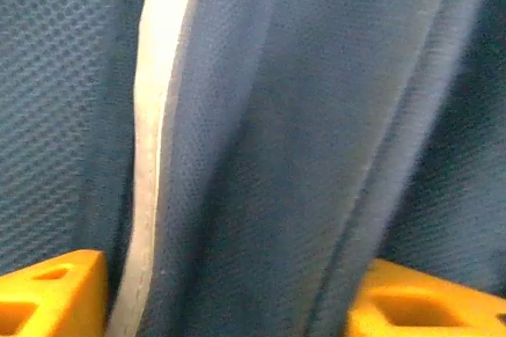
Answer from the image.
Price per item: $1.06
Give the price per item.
The price per item is $1.06.
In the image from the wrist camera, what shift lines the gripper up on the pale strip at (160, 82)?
0.7 centimetres left; 4.1 centimetres up.
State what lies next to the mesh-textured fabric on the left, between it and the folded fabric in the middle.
A pale strip lies between the mesh-textured fabric and the folded fabric.
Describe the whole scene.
Dark blue-grey fabric fills most of the view, with folds and a mesh-like texture on the left. A pale strip runs from top to bottom across it. Two orange gripper fingers show at the lower left and lower right corners.
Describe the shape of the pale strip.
It is long, narrow and slightly curved.
